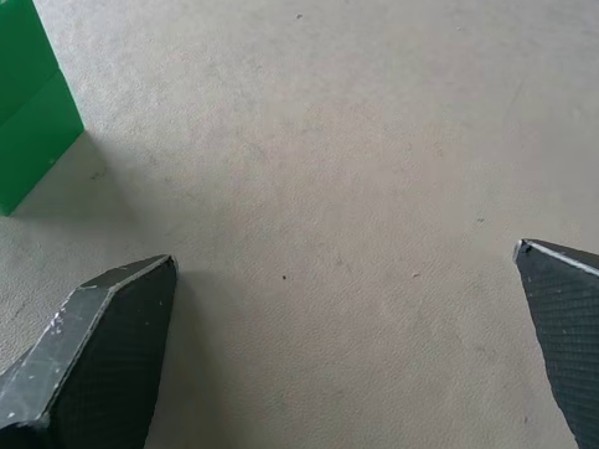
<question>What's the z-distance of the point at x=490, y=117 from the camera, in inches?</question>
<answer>Maybe 5.5 in.</answer>
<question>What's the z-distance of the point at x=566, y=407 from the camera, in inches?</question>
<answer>Maybe 3.2 in.</answer>
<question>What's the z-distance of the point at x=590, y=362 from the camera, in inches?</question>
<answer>Maybe 2.9 in.</answer>
